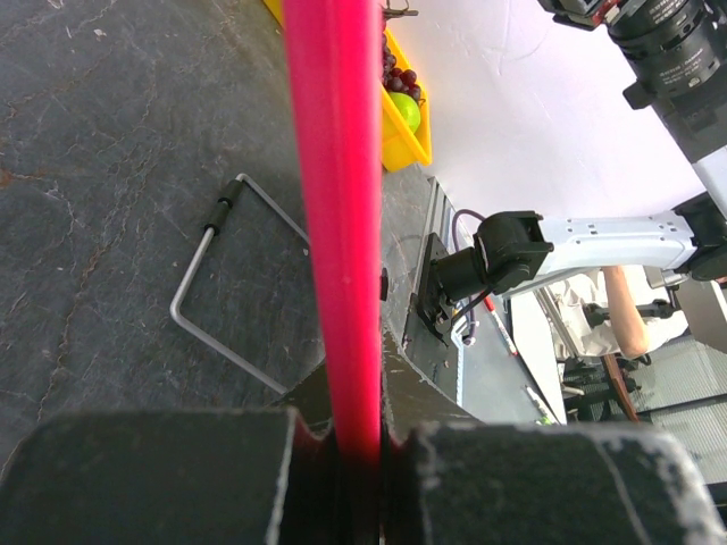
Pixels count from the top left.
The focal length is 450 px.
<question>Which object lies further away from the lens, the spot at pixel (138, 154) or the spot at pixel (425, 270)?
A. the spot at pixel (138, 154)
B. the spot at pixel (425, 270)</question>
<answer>B</answer>
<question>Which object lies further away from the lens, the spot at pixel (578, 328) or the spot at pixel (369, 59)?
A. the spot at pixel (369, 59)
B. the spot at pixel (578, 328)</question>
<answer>B</answer>
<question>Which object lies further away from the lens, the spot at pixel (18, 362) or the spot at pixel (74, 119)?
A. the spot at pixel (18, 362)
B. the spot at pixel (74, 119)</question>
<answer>B</answer>
